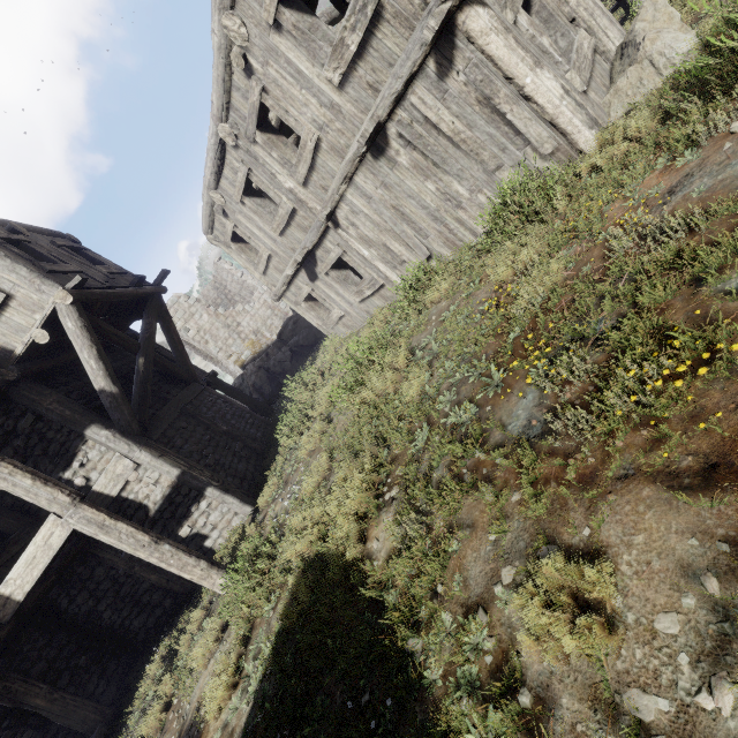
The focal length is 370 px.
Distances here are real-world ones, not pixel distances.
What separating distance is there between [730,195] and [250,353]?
23.8 metres

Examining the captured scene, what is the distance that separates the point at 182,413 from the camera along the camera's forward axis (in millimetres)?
10664

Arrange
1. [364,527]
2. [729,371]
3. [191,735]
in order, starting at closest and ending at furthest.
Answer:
[729,371]
[364,527]
[191,735]

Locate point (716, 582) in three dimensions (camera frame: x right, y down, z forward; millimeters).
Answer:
(1480, 910, 1570)

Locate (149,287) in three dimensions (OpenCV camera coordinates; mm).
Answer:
(-6679, -2472, 11219)

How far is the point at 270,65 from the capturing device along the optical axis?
241 inches

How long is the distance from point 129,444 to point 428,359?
23.1 feet

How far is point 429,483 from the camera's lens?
3.70m

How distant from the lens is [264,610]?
16.3 ft

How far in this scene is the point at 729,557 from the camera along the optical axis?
1596 millimetres

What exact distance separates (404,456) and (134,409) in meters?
7.24

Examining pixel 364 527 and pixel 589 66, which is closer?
pixel 364 527

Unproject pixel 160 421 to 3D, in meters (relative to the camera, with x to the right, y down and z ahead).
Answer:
(-5.35, 1.35, 9.48)

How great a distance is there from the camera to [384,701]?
2.54 metres

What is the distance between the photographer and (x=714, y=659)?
1460 millimetres

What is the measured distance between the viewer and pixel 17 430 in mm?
7840

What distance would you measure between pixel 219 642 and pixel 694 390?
270 inches

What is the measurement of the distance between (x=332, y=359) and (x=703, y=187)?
9603mm

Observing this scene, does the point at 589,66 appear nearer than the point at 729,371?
No

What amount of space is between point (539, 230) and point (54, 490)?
8.53 m

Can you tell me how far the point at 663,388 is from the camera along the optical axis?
2.25 meters

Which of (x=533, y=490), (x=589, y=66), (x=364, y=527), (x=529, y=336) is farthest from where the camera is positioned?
(x=589, y=66)

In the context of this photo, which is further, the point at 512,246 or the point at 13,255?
the point at 13,255
